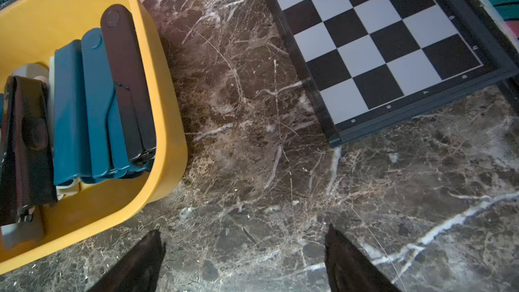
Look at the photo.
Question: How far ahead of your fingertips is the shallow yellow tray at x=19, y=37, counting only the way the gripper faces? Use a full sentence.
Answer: Looking down the gripper's axis, the fingertips are behind the shallow yellow tray by 193 mm.

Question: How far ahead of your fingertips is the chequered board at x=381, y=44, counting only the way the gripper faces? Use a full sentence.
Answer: Looking down the gripper's axis, the fingertips are behind the chequered board by 111 mm.

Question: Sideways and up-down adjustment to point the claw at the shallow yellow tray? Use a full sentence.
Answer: Before approaching the shallow yellow tray, the arm must first move 271 mm to the left and 72 mm up.

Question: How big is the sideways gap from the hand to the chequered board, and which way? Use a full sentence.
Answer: In the left-right direction, the chequered board is displaced from the claw by 114 mm to the right.

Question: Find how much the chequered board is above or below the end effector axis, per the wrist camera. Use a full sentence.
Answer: Measured in the wrist cam image, the chequered board's vertical distance from the end effector's aim line is 72 mm up.

